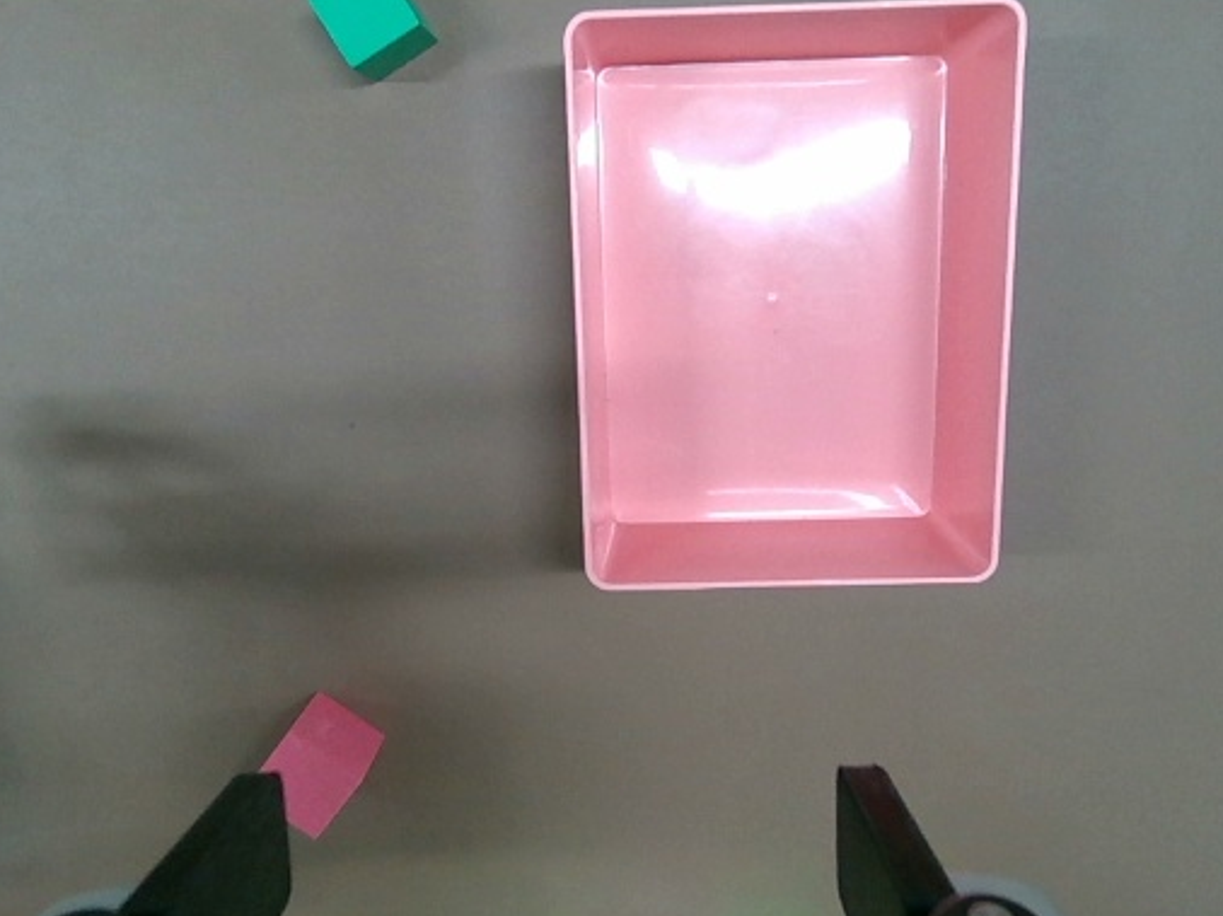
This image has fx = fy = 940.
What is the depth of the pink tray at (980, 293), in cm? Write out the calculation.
Physical size ~ 32.5 cm
Edges: (792, 7), (812, 582)
Size in the image = sqrt((812 - 792)**2 + (582 - 7)**2) = 575 px
Distance from the camera = focal length * physical size / size in the image = 940 * 32.5 / 575 = 53.1 cm
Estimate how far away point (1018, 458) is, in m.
0.63
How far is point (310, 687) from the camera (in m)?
0.68
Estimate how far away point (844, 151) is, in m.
0.58
